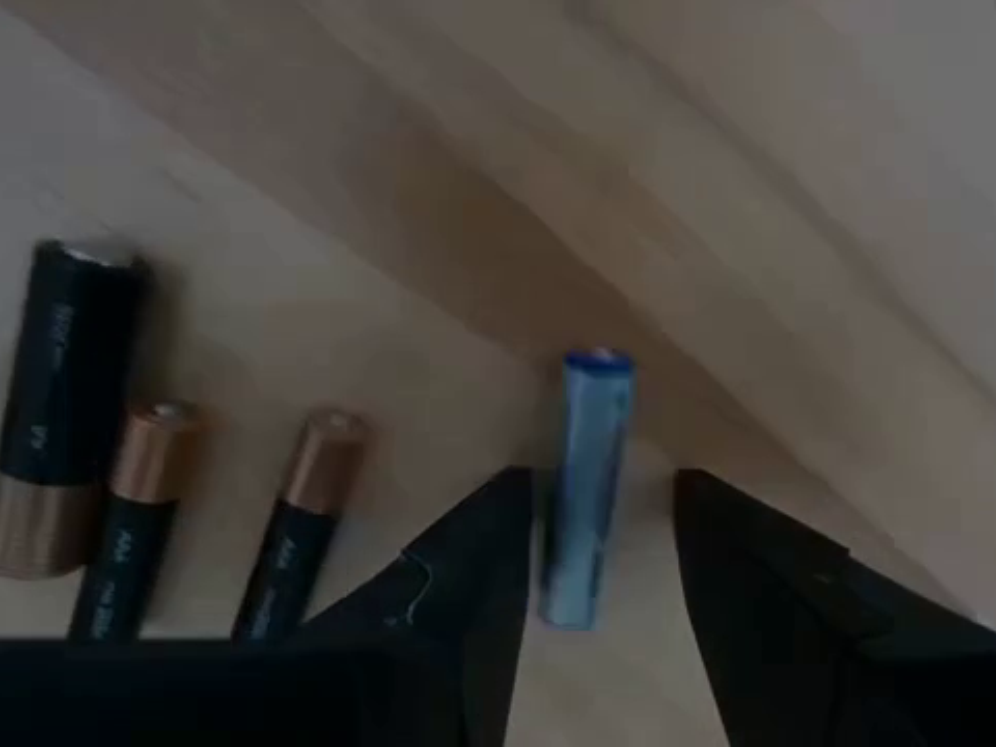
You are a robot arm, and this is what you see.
If every pixel's x is replaced by the image width minus x, which side of the silvery blue-tipped battery near (600, 370) does the small dark battery near (88, 277) land on, right or left?
Answer: Right
To pass between the small dark battery near (88, 277) and the silvery blue-tipped battery near (600, 370) without going around either, which side of the silvery blue-tipped battery near (600, 370) should the fingers skim past, right or left?
Answer: Left
